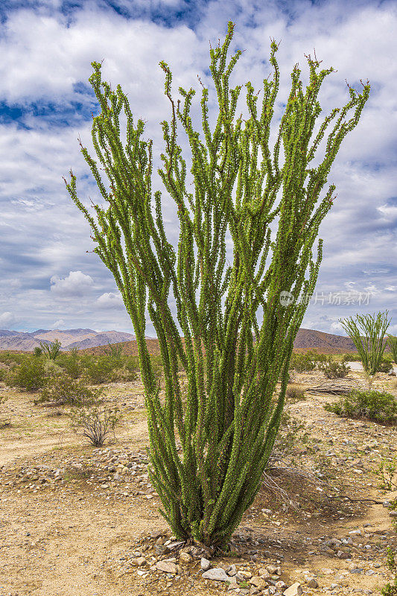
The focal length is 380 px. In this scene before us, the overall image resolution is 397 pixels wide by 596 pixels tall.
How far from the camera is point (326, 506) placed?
5.26 meters

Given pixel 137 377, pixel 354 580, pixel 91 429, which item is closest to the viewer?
pixel 354 580

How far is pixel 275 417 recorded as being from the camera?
3518 mm

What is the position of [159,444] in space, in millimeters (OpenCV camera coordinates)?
(-343, 1295, 3369)

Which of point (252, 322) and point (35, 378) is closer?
point (252, 322)

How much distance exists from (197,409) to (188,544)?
4.27 ft

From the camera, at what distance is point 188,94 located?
3211 millimetres

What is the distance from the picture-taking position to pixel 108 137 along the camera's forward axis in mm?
3293

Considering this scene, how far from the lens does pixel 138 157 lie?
11.4ft

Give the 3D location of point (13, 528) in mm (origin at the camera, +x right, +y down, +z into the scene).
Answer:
(-2050, 2558, 4227)

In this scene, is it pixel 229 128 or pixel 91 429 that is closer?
pixel 229 128

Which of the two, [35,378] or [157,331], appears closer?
[157,331]

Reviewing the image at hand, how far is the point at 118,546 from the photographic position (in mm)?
3715

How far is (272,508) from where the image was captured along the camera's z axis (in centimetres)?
514

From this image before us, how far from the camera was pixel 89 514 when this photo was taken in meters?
4.72

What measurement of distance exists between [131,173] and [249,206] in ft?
3.52

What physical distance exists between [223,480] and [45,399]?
34.0 feet

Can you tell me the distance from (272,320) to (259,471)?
1.36 meters

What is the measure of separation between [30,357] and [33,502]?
2182cm

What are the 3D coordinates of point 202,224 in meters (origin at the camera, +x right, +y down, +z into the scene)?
(0.04, -0.61, 3.19)

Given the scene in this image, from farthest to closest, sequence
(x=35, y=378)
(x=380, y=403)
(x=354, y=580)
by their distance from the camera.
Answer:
(x=35, y=378), (x=380, y=403), (x=354, y=580)

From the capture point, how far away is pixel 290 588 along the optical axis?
9.27ft

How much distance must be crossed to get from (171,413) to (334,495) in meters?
3.66
